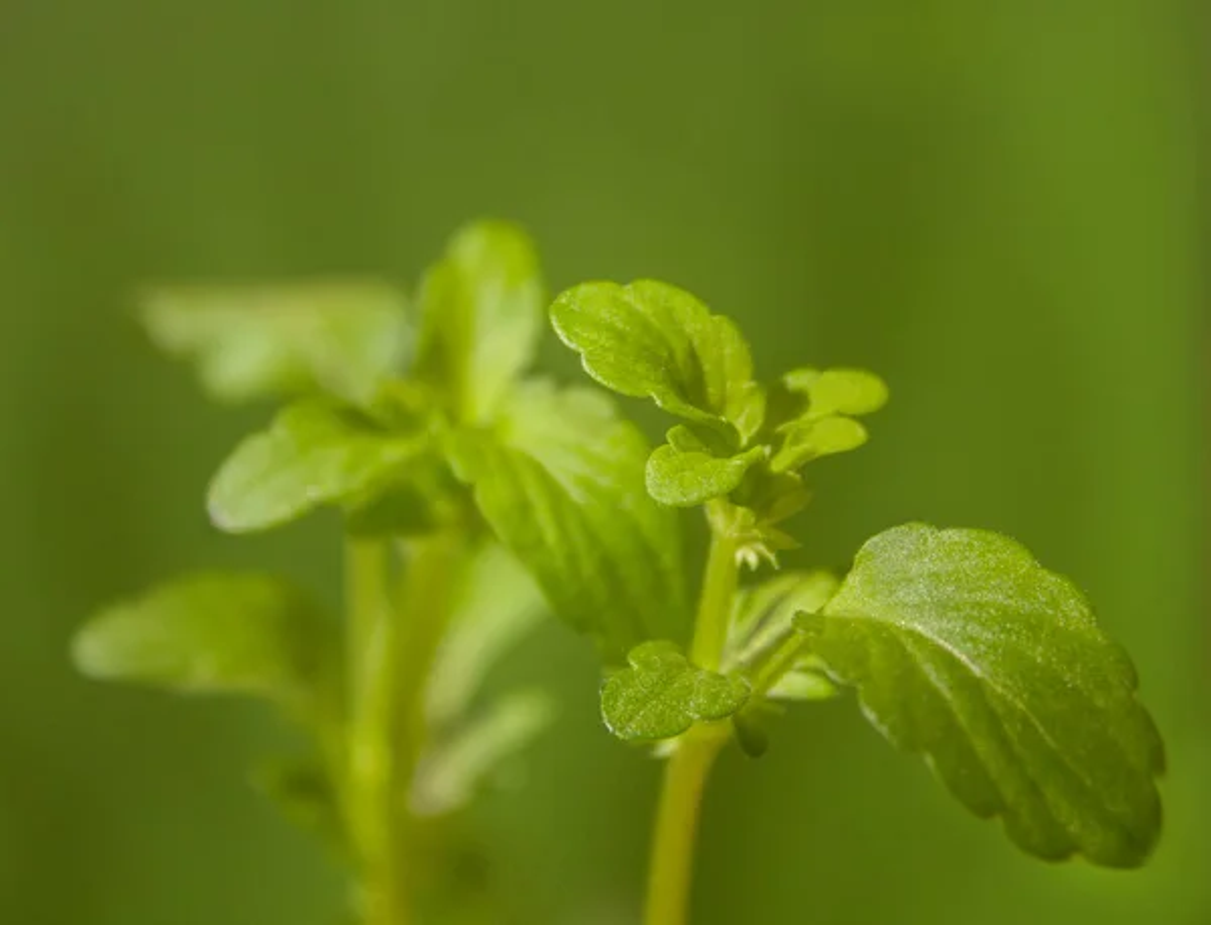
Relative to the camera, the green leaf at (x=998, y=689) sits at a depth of three inches.
